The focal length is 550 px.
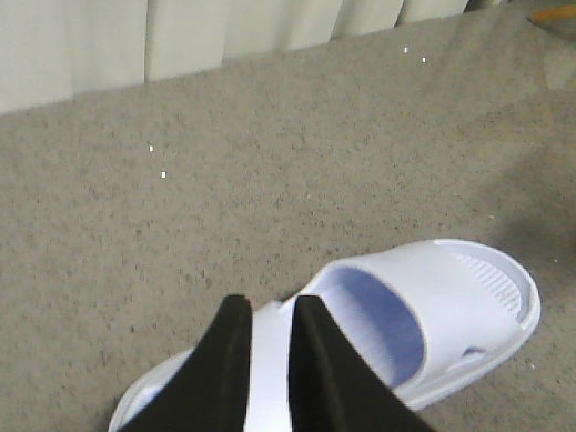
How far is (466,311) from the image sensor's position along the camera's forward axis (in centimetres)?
34.3

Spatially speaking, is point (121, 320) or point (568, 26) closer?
point (121, 320)

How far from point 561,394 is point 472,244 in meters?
0.141

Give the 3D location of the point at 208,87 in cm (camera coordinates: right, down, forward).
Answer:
(-8.2, -13.2, 55.4)

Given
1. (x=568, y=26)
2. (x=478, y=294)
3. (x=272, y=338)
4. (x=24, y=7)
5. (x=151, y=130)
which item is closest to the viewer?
(x=272, y=338)

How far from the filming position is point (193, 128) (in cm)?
50.9

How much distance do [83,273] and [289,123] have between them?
10.31 inches

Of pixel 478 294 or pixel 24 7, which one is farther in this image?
pixel 24 7

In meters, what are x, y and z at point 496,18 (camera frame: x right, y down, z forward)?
(0.334, -0.316, 0.871)

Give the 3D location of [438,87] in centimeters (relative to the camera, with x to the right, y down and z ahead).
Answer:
(19.0, -16.2, 68.6)

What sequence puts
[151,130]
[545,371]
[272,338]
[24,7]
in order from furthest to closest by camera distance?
1. [151,130]
2. [545,371]
3. [24,7]
4. [272,338]

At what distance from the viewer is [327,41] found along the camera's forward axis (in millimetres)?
679

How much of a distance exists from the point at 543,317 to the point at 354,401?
0.464 m

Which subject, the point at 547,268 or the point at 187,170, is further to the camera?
the point at 547,268

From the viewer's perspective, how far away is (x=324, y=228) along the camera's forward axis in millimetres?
477

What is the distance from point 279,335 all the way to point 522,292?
0.575 ft

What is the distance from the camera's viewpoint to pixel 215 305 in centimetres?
39.8

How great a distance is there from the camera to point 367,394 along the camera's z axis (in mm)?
80

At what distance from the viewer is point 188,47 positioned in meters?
0.534

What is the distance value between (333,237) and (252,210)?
7.4cm

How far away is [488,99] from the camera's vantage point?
0.701m

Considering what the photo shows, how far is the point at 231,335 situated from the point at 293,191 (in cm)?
40.4

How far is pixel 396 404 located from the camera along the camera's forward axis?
3.06 inches
